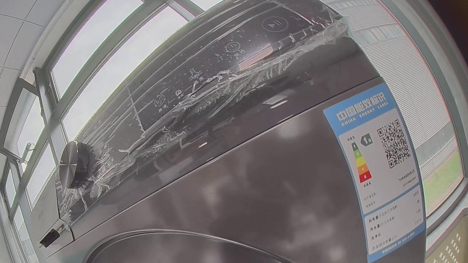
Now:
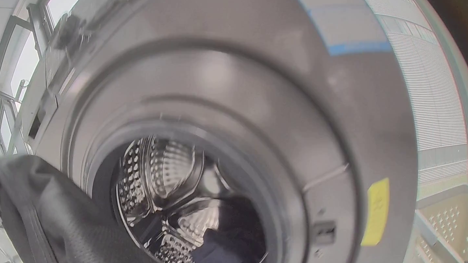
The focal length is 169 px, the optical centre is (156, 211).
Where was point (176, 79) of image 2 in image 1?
out of view
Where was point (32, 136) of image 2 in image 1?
[43, 245]
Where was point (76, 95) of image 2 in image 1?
[96, 241]
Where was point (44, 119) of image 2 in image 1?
[59, 239]
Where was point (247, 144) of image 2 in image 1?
out of view
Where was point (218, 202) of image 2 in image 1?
out of view
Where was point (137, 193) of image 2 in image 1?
out of view
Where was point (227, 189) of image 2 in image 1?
out of view
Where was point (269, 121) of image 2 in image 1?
out of view
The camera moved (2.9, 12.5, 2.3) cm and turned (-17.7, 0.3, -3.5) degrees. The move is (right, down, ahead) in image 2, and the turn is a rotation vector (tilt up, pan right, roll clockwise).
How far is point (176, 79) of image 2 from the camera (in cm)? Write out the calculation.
Same point in image 1: out of view, so can't triangulate
Depth by eye ~ 12.7 cm
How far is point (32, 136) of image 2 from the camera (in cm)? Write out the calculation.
Same point in image 1: (43, 245)
Lens distortion: too large to triangulate
Depth by eye ~ 30.7 cm
